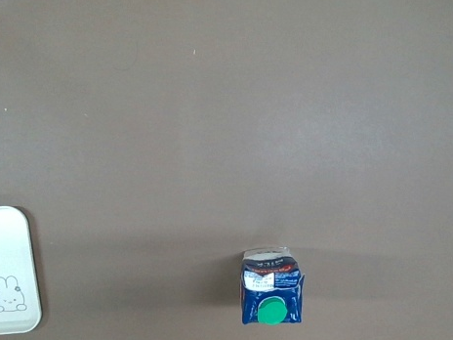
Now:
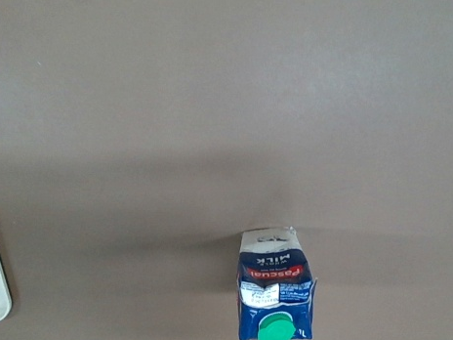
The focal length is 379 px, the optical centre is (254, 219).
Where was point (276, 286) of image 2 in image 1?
[272, 274]
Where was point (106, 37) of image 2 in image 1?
[140, 96]
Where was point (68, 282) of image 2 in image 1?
[93, 296]
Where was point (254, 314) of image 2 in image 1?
[254, 297]
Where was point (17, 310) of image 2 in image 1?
[45, 321]
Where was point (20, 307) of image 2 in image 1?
[48, 319]
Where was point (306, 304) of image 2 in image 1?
[295, 289]
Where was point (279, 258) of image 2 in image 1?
[274, 262]
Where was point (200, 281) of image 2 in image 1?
[207, 295]
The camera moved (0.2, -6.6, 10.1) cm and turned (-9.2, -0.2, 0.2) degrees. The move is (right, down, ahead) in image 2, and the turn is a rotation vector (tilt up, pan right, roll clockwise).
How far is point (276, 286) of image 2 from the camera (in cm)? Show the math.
Same point in image 1: (272, 274)
Lens distortion: small
Corrected for the turn = (272, 274) rotated by (9.2, 0.2, -0.2) degrees = (273, 213)
Disparity in y = 213 − 286 = -73 px
Pixels from centre = 213 − 219 = -6 px
Depth = (focal length × move down − pixels from centre × move ahead) / disparity = (379 × (-6.6) − (-6) × 10.1) / (-73) = (-2501.4 − (-60.6)) / (-73) = -2440.8 / (-73) = 33.4 cm
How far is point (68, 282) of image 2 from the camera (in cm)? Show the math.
Same point in image 1: (93, 296)
Lens distortion: small
Corrected for the turn = (93, 296) rotated by (9.2, 0.2, -0.2) degrees = (98, 235)
Disparity in y = 235 − 282 = -47 px
Pixels from centre = 235 − 219 = 16 px
Depth = (focal length × move down − pixels from centre × move ahead) / disparity = (379 × (-6.6) − 16 × 10.1) / (-47) = (-2501.4 − 161.6) / (-47) = -2663 / (-47) = 56.7 cm
